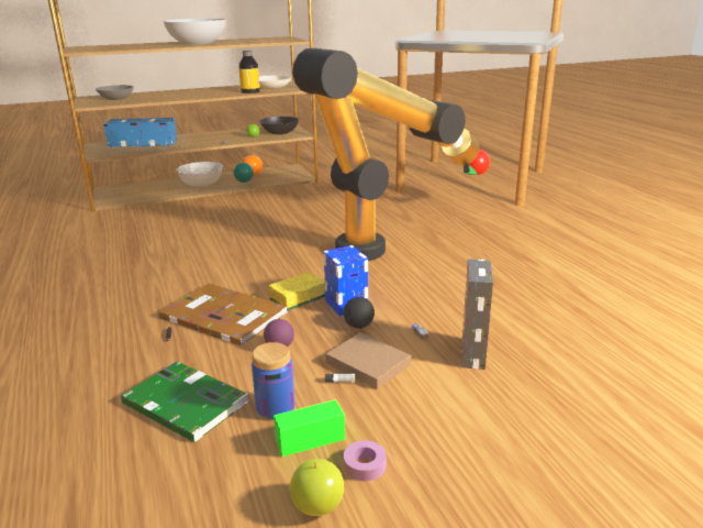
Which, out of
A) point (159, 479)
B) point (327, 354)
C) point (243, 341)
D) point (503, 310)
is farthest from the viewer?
point (503, 310)

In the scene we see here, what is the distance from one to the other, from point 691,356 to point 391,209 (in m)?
0.934

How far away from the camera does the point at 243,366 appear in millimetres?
1077

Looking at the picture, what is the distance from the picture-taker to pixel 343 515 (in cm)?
77.3

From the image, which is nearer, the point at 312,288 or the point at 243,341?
the point at 243,341

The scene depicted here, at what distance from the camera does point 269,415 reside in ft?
3.073

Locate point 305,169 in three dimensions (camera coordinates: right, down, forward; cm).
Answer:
(-16.6, -34.1, 220.9)

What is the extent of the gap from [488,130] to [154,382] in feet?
6.982

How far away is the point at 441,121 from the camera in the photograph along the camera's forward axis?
1447mm

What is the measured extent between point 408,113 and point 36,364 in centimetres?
93.1

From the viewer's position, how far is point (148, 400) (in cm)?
96.7

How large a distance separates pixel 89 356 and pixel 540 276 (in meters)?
0.961

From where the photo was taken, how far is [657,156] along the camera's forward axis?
2292 millimetres

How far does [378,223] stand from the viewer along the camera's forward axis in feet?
5.589

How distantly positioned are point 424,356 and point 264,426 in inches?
12.71

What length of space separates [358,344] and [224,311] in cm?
30.6

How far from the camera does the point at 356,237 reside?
1473 mm

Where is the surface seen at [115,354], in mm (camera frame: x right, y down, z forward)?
(-434, 167, 1119)

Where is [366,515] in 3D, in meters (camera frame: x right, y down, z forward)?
(0.019, 0.319, 0.772)

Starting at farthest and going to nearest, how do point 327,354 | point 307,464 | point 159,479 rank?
point 327,354, point 159,479, point 307,464

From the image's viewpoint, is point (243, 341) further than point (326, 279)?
No

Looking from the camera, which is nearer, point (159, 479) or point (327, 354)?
point (159, 479)

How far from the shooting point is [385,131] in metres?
2.757
